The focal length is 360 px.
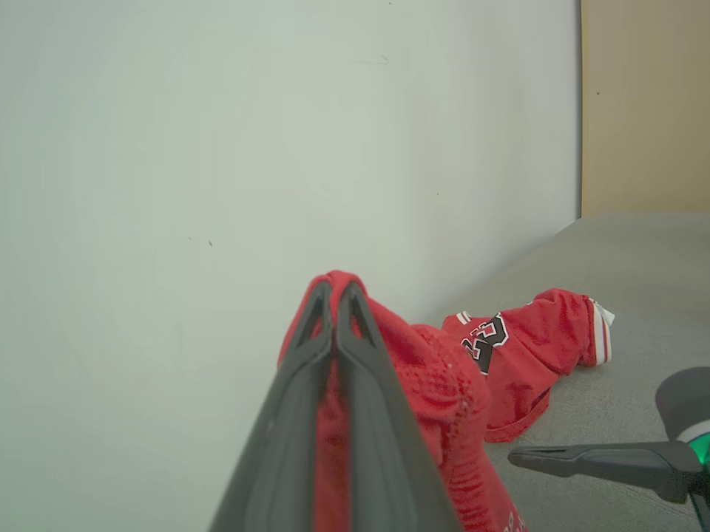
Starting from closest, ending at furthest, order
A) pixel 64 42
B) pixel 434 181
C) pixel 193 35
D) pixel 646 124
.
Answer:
pixel 64 42 < pixel 193 35 < pixel 434 181 < pixel 646 124

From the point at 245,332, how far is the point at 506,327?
39.7 cm

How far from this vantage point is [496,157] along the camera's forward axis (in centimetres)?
102.0

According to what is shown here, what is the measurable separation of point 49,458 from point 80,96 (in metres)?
0.461

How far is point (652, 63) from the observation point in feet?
3.235

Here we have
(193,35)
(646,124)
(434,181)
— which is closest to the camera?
(193,35)

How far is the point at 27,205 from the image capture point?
38.1cm

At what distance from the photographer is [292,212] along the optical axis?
24.55 inches

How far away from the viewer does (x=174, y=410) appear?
0.514 m

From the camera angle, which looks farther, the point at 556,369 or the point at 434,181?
the point at 434,181

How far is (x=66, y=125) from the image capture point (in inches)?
15.68

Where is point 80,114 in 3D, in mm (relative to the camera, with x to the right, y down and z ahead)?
(-332, -186, 407)

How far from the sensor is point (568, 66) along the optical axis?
1209 millimetres

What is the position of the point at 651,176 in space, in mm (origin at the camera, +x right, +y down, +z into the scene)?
(868, -263, 1067)

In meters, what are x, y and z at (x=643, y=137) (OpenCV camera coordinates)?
(0.834, -0.374, 1.058)

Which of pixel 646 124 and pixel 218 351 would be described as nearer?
pixel 218 351

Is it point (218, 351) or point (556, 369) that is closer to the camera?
point (556, 369)

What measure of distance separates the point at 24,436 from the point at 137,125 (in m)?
0.422

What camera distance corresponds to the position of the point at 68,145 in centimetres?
40.2

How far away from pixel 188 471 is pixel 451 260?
750 millimetres

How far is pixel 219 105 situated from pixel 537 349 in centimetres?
55.9

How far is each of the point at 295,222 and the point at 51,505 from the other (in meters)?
0.541

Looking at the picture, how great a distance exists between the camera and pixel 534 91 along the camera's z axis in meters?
1.109
